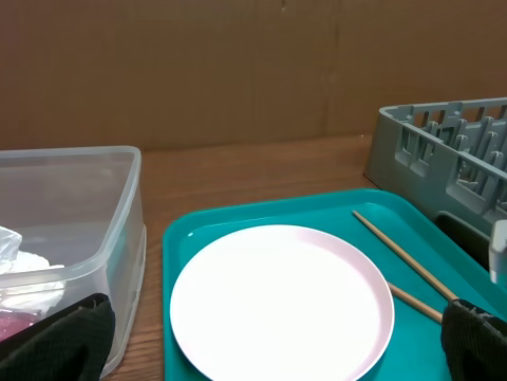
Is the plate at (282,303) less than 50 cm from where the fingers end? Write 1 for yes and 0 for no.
1
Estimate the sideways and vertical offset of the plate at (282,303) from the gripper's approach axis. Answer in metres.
Right by 0.003 m, then down by 0.151 m.
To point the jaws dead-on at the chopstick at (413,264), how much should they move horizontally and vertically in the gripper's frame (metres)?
Right by 0.139 m, then down by 0.151 m.
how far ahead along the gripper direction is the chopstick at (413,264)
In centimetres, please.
~21.6 cm.
